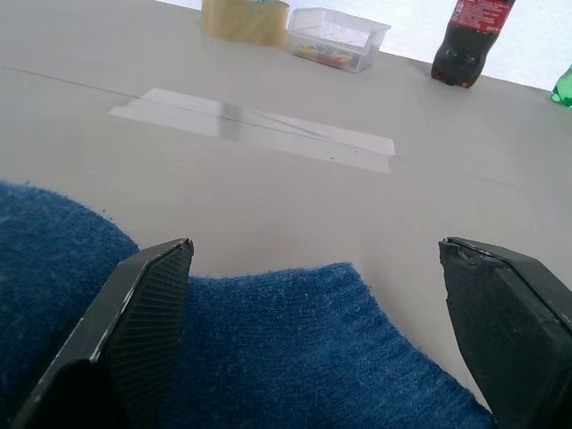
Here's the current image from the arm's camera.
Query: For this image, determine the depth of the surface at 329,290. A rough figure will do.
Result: 4 in
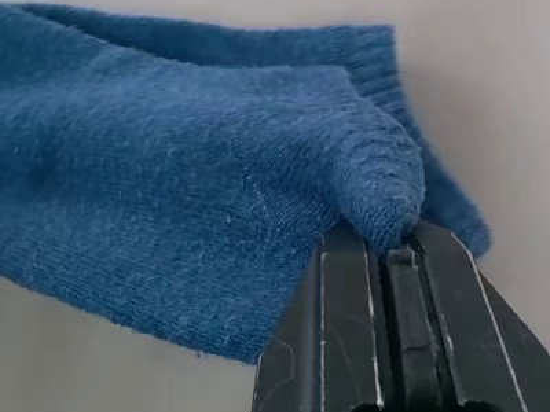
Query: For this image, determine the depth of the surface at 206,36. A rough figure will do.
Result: 6 in
